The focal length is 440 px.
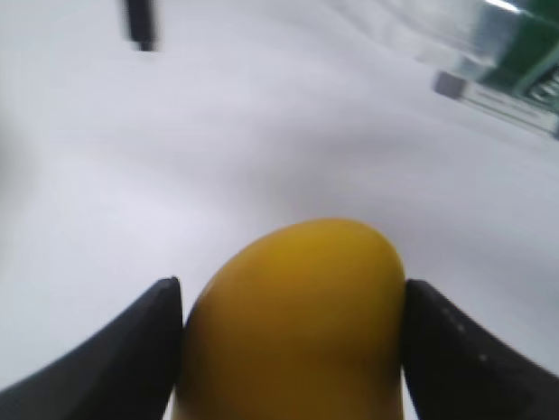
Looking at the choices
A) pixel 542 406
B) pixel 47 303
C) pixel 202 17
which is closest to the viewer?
pixel 542 406

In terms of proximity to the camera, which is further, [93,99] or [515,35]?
[93,99]

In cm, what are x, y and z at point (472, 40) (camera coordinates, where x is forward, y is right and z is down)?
(16.1, 7.0, -6.2)

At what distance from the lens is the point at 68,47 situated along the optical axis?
210mm

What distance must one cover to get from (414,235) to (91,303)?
18.0 cm

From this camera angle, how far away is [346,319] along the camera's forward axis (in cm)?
10.3

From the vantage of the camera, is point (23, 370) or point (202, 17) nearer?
point (202, 17)

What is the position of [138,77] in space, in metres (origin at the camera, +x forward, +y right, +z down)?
(0.213, -0.068, -0.064)

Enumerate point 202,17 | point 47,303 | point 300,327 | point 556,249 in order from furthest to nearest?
point 47,303 → point 556,249 → point 202,17 → point 300,327

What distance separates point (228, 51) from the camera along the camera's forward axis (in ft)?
0.680

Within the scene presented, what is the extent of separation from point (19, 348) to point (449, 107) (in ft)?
0.883

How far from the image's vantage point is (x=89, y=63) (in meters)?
0.211

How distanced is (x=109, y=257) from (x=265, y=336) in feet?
0.549

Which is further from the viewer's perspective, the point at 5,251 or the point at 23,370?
the point at 23,370

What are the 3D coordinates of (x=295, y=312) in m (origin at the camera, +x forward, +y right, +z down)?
(0.102, 0.004, 0.023)

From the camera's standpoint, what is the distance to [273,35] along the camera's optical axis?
0.204m

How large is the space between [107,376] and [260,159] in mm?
157

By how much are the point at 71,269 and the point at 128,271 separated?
31mm

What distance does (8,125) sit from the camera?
22.3 cm

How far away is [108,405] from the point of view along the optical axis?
0.076 m

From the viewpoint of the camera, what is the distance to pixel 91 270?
0.805 feet

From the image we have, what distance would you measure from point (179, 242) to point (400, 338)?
149 millimetres

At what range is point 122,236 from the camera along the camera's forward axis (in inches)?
9.40
